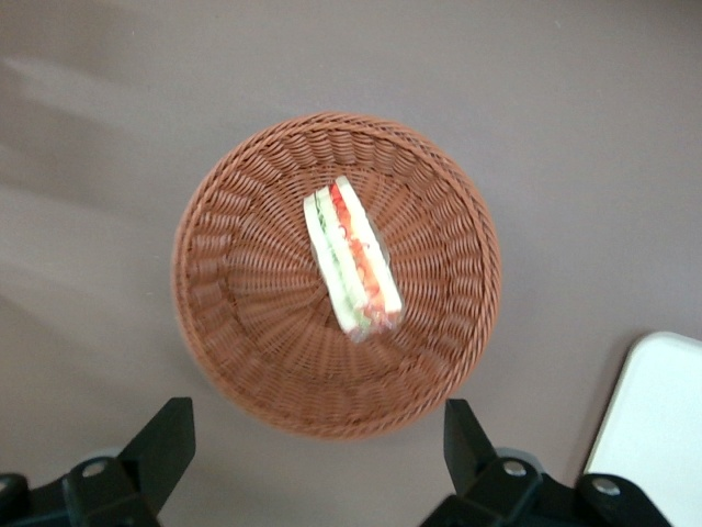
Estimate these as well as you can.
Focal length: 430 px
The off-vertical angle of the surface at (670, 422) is 89°.
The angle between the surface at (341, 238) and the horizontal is 47°.
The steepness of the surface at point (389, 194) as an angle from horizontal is 6°.
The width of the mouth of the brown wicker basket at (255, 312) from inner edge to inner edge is 27.3 cm.
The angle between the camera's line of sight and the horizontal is 86°.
